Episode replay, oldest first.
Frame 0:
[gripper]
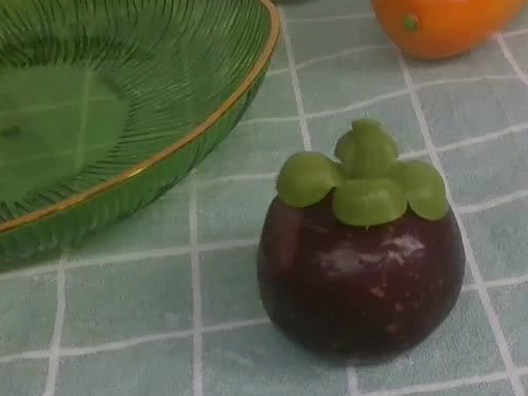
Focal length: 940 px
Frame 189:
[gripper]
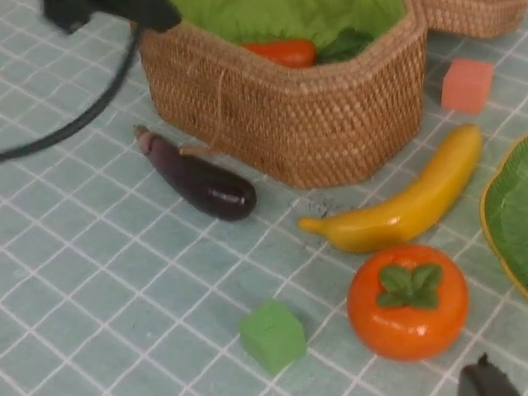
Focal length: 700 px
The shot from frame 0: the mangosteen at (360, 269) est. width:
6.0 cm
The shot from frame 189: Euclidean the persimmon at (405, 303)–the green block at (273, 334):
9.6 cm
